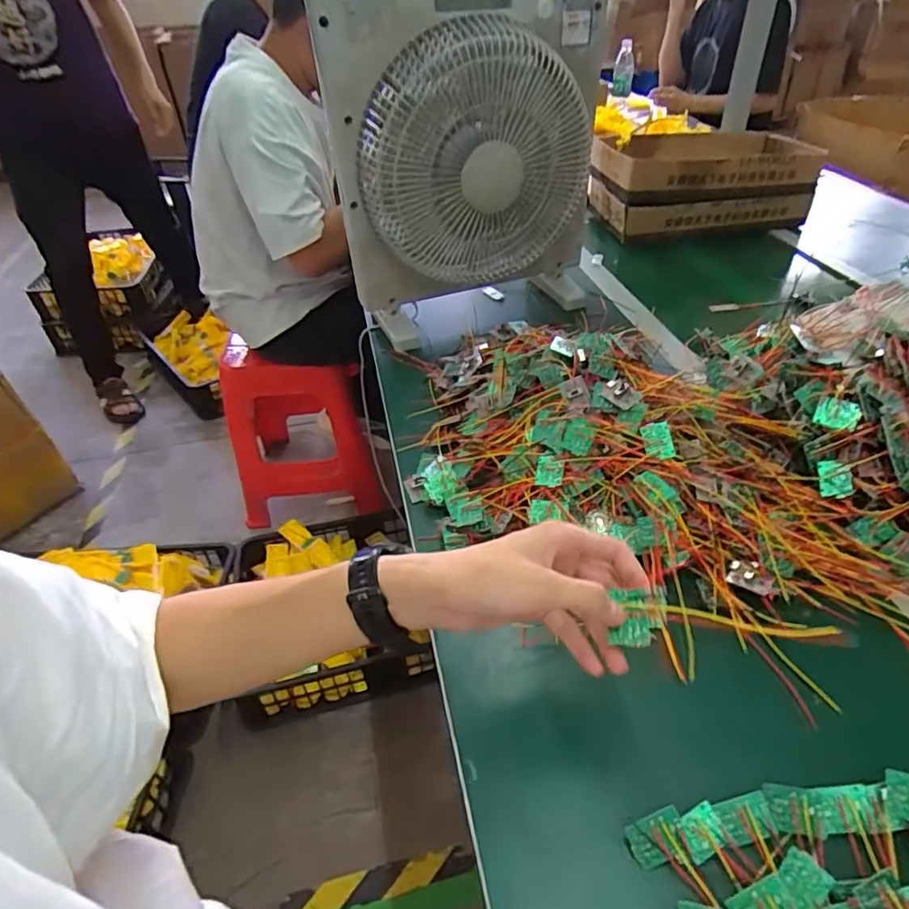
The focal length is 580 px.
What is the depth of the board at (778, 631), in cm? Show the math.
Edge pixels: (612, 598), (845, 643)
Physical size ~ 14.2 cm
Size in pixels = sqrt((845 - 612)**2 + (643 - 598)**2) = 237 px
Depth = focal length * physical size / size in pixels = 580 * 14.2 / 237 = 34.8 cm
